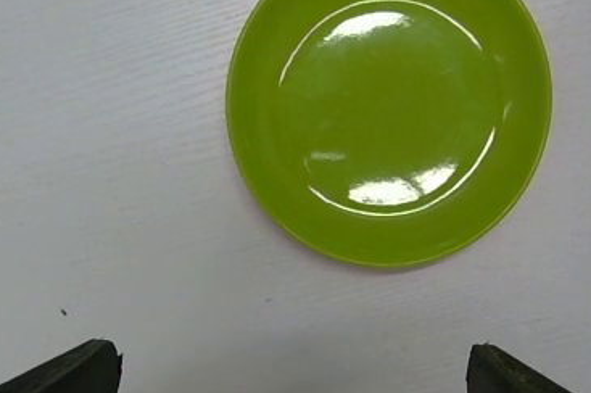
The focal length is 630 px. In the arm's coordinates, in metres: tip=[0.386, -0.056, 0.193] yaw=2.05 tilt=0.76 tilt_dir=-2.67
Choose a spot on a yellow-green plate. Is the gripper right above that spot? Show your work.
Yellow-green plate: pixel (388, 97)
Going straight down, the gripper lands at: (303, 275)
Error right in the image ≈ 0.041 m
Error up in the image ≈ 0.088 m
Image right, in the arm's axes = (cos(yaw), sin(yaw)) = (cos(2.05), sin(2.05)) = (-0.461, 0.887)
Image up, in the arm's axes = (-sin(yaw), cos(yaw)) = (-0.887, -0.461)
Move = error right × image right + error up × image up = 0.041 × (-0.461, 0.887) + 0.088 × (-0.887, -0.461) = (-0.097, -0.004) m
New position = tip + move = (0.386, -0.056) + (-0.097, -0.004) = (0.289, -0.060) m
Length of the move = √((-0.097)² + (-0.004)²) = 0.097 m
Lined up (within 0.02 m)? 0.097 ≥ 0.02, so no
